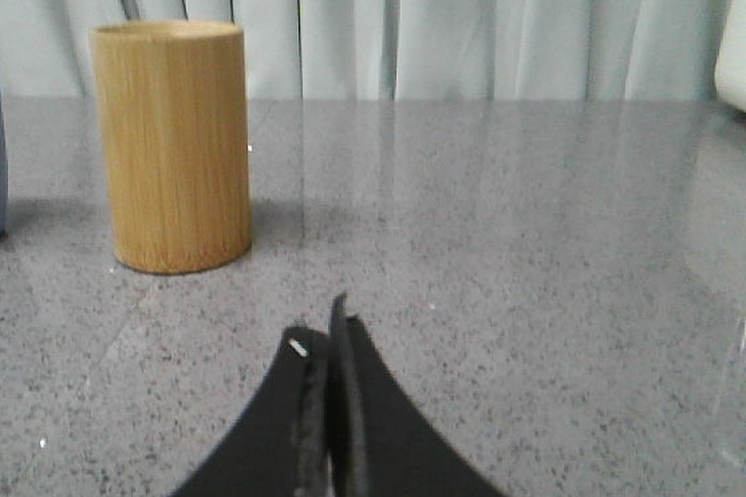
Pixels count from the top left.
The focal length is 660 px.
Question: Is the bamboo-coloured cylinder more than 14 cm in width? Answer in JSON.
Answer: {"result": false}

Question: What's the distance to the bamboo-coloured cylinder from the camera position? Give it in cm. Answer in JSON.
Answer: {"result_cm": 32.5}

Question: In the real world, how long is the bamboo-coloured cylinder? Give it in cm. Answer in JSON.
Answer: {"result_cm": 14.8}

